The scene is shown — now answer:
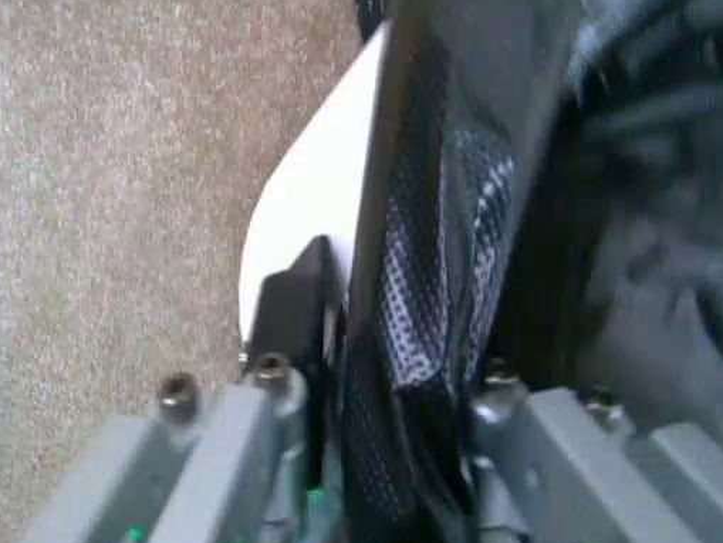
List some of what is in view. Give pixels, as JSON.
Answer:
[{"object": "trash bin", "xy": [308, 195]}]

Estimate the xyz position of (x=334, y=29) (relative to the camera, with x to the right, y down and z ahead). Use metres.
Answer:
(-0.022, -0.144, 0.362)

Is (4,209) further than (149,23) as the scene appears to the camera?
No

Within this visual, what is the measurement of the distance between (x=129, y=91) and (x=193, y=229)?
0.265 feet

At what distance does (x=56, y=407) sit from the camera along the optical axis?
10.62 inches

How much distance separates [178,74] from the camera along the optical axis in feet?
1.021

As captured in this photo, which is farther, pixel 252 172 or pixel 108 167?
pixel 252 172

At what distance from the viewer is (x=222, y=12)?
32.4 centimetres

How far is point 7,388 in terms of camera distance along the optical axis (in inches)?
10.17

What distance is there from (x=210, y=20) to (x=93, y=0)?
0.076 m

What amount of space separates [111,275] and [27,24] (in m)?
0.128

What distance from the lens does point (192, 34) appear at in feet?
1.034

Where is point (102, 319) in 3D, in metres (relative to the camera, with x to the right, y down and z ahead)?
(-0.169, 0.023, 0.287)

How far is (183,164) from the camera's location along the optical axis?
0.313m

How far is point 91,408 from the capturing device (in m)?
0.278

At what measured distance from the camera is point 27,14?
0.891ft

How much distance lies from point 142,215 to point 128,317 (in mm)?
53

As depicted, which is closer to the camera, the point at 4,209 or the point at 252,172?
the point at 4,209
